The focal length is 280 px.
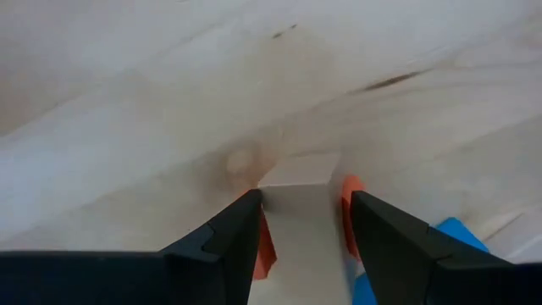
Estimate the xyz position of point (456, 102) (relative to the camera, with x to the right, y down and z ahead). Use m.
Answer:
(0.083, -0.024, 0.123)

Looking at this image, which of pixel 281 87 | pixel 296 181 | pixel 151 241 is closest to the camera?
pixel 296 181

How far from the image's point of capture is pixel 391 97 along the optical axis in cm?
12.2

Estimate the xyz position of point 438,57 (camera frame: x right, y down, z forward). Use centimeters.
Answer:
(7.1, -4.2, 11.6)

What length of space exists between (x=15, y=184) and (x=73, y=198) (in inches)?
1.10

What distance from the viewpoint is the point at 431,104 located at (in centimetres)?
12.4

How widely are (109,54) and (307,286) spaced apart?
127 millimetres

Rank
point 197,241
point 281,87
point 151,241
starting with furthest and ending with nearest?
point 151,241, point 281,87, point 197,241

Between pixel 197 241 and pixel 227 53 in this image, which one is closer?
pixel 197 241

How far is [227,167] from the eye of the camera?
5.27 inches

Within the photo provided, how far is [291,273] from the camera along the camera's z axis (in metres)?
0.109

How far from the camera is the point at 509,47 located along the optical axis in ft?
0.378

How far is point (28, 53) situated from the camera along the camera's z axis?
0.377 feet

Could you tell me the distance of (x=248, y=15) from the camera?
11.0 cm

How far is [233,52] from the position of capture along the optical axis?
0.378 feet

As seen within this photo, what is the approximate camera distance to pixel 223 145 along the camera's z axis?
0.130 metres

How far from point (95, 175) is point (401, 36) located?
0.155 meters

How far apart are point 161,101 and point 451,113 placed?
0.132m

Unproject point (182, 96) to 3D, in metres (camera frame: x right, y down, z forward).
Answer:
(-0.040, -0.026, 0.122)

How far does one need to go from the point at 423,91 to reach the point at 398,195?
0.171 ft

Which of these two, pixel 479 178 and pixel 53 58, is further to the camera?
pixel 479 178

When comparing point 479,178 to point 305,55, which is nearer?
point 305,55

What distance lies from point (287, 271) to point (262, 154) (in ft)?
0.174
